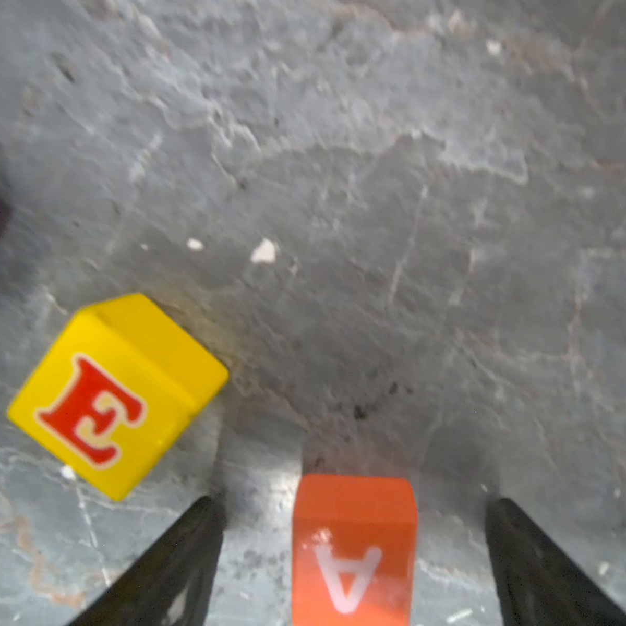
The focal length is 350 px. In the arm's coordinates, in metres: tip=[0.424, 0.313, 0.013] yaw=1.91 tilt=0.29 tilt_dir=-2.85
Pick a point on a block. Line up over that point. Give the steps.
Block: pixel (354, 558)
Going straight down, the gripper lands at: (361, 512)
Gap right in the image ≈ -0.002 m
Gap up in the image ≈ 0.004 m
Image right, in the arm's axes = (cos(yaw), sin(yaw)) = (cos(1.91), sin(1.91)) = (-0.333, 0.943)
Image up, in the arm's axes = (-sin(yaw), cos(yaw)) = (-0.943, -0.333)
Move = gap right * image right + gap up * image up = -0.002 * (-0.333, 0.943) + 0.004 * (-0.943, -0.333) = (-0.003, -0.003) m
New position = tip + move = (0.424, 0.313) + (-0.003, -0.003) = (0.421, 0.310) m
Length of the move = sqrt((-0.003)^2 + (-0.003)^2) = 0.004 m
Lined up to begin with (within 0.02 m)? 0.004 < 0.02, so yes
